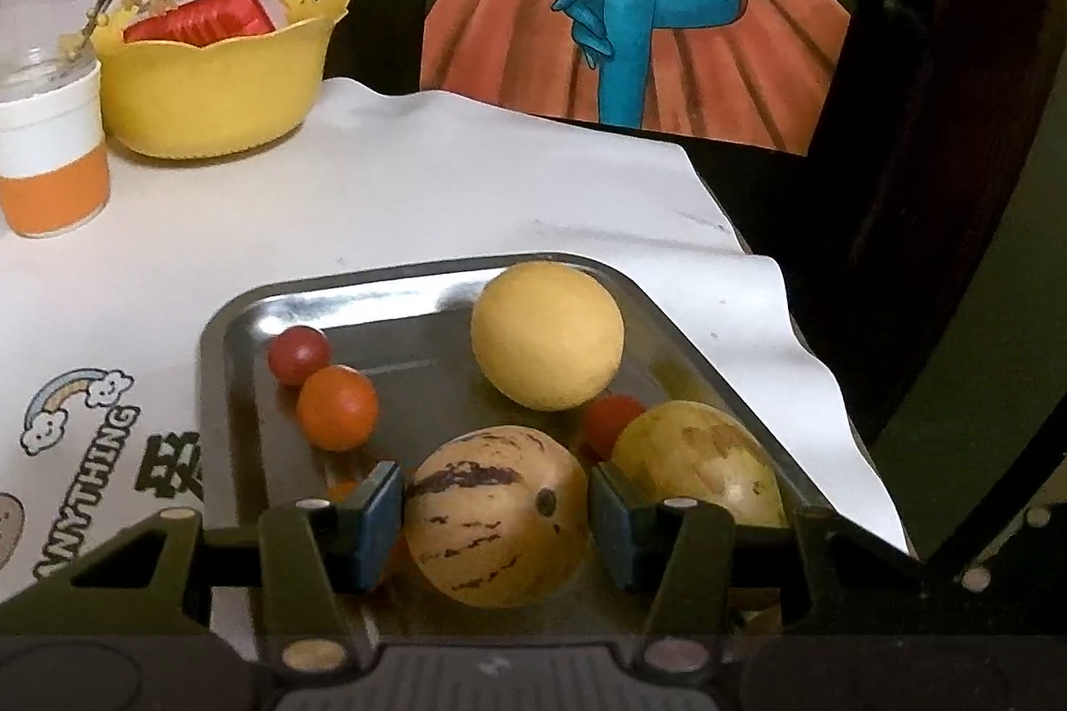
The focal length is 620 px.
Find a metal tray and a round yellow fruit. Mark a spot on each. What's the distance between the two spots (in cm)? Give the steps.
Metal tray: pixel (214, 350), depth ~ 23.4 cm
Round yellow fruit: pixel (545, 336), depth ~ 21.9 cm
Offset in the image plane ~ 13.3 cm
Depth offset = 23.4 - 21.9 = 1.5 cm
Distance = sqrt(offset in the image plane**2 + depth offset**2) = sqrt(13.3**2 + 1.5**2) = 13.4 cm
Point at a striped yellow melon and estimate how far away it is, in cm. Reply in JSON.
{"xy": [496, 514], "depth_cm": 13.7}
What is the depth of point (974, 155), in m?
0.622
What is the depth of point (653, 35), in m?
0.732
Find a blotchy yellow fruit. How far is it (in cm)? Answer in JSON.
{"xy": [695, 464], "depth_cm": 16.5}
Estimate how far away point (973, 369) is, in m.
0.658
